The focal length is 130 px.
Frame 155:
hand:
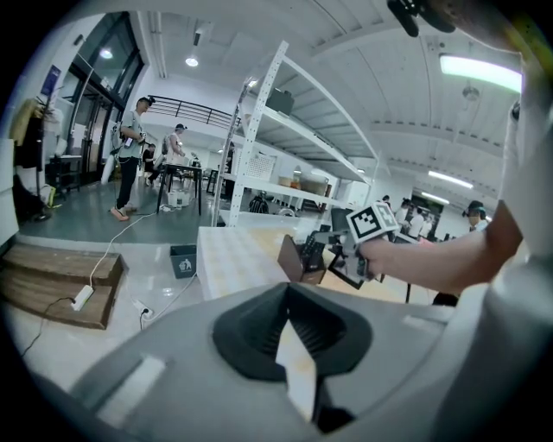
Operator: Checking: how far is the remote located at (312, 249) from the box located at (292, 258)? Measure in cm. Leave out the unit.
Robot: 7
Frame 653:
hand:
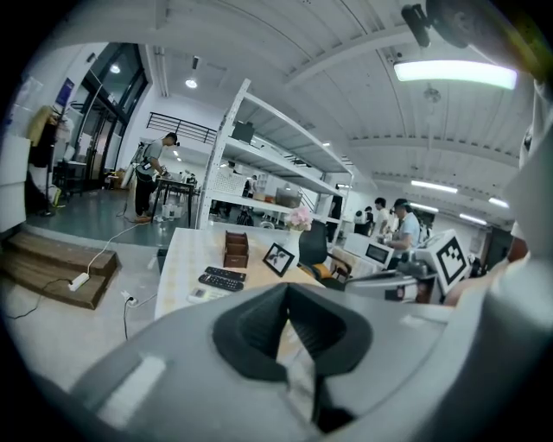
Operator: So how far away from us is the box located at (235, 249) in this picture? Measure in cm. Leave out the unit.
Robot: 56
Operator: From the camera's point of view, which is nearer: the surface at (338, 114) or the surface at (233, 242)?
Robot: surface at (233, 242)
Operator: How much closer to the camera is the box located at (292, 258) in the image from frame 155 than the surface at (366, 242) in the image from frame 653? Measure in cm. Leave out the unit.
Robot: 108
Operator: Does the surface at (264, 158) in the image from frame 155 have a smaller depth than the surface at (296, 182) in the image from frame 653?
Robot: yes
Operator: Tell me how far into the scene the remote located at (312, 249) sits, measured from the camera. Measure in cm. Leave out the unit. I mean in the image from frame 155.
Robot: 39
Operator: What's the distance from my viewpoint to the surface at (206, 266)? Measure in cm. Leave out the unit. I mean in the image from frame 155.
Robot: 35
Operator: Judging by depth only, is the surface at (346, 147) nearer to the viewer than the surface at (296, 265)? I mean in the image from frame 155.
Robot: no
